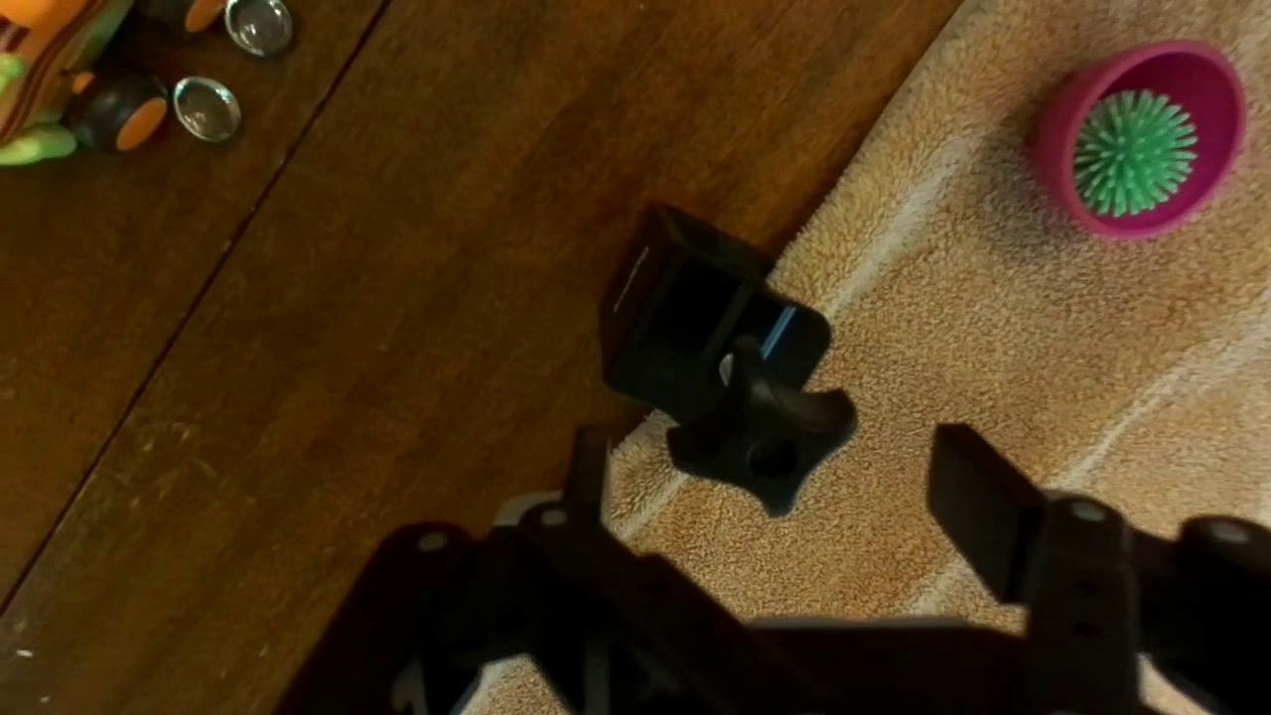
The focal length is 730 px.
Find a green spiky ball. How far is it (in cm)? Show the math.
Pixel: (1132, 162)
Edges: (1135, 91), (1135, 214)
Apparent span = 214 − 91 = 123 px
Actual span ≈ 3.8 cm
Distance = focal length × actual span ÷ apparent span = 730 × 3.8 ÷ 123 = 22.6 cm
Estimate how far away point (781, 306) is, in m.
0.190
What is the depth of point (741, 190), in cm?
25.7
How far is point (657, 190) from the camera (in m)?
0.255
